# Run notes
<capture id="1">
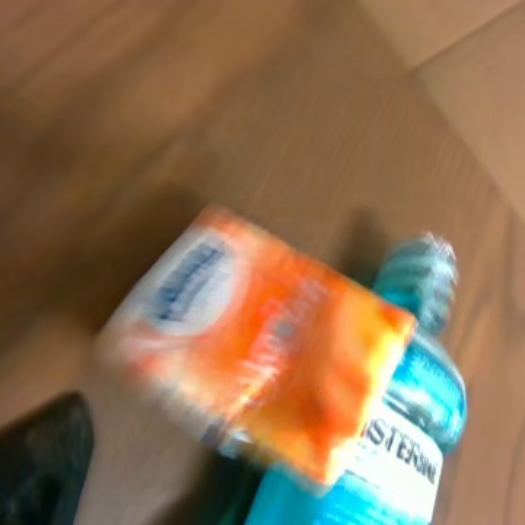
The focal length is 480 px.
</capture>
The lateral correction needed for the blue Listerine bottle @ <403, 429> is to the right.
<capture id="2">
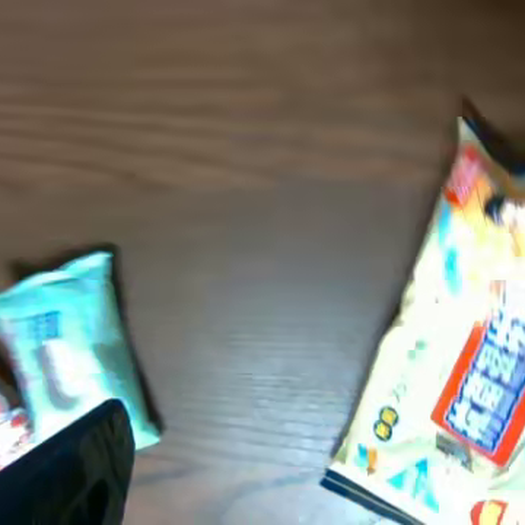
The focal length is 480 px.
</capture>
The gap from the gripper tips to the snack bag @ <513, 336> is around 16.3 centimeters.
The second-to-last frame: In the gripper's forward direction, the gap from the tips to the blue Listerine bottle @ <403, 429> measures 5.3 centimeters.
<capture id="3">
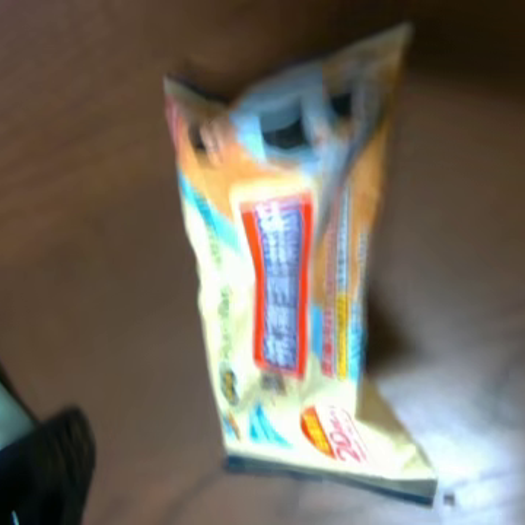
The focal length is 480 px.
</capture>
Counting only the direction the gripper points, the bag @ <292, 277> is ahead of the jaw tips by 12.6 centimeters.
